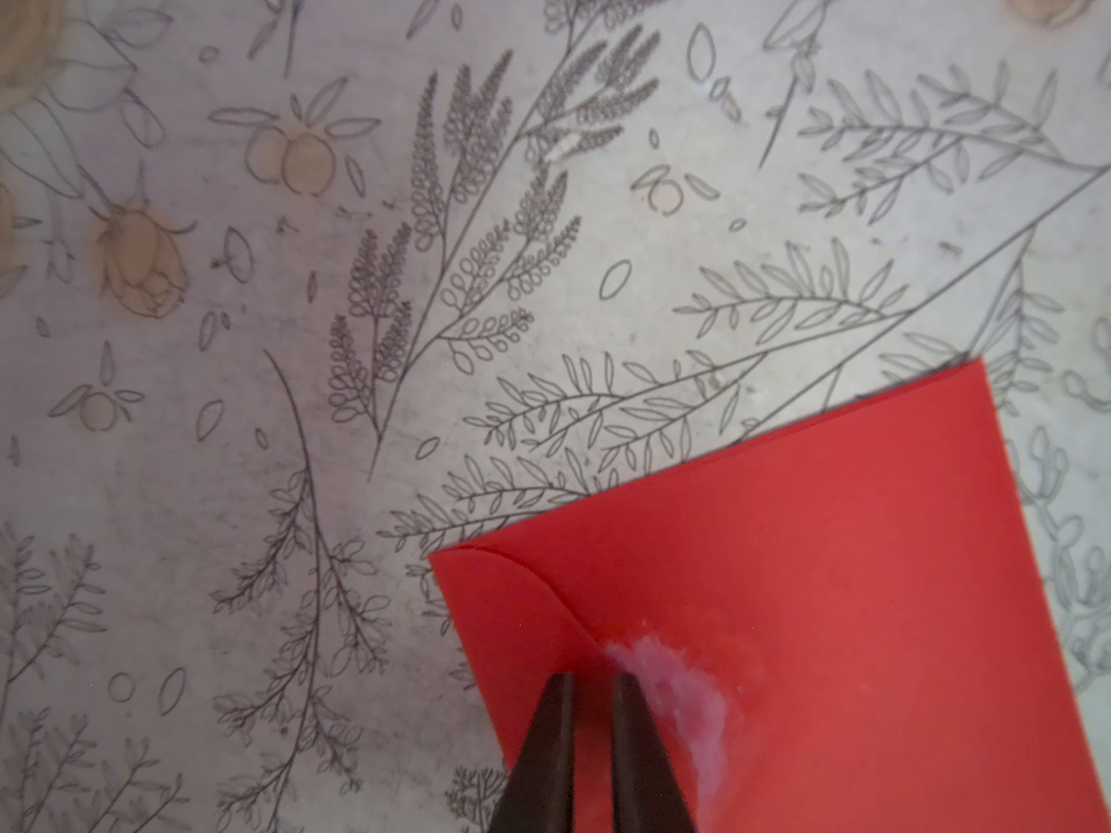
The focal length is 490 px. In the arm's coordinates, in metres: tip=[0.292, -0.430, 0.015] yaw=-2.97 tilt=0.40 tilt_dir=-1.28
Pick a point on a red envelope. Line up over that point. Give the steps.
Red envelope: pixel (806, 581)
Spot straight below the gripper: (604, 689)
Gap right in the picture ≈ 0.038 m
Gap up in the picture ≈ 0.022 m
Picture right, in the arm's axes = (cos(yaw), sin(yaw)) = (cos(-2.97), sin(-2.97)) = (-0.985, -0.171)
Picture up, in the arm's axes = (-sin(yaw), cos(yaw)) = (0.171, -0.985)
Move = gap right × picture right + gap up × picture up = 0.038 × (-0.985, -0.171) + 0.022 × (0.171, -0.985) = (-0.034, -0.028) m
Goal = tip + move = (0.292, -0.430) + (-0.034, -0.028) = (0.258, -0.458) m
Distance to move = √((-0.034)² + (-0.028)²) = 0.044 m
Lined up to begin with (within 0.02 m)? 0.044 ≥ 0.02, so no
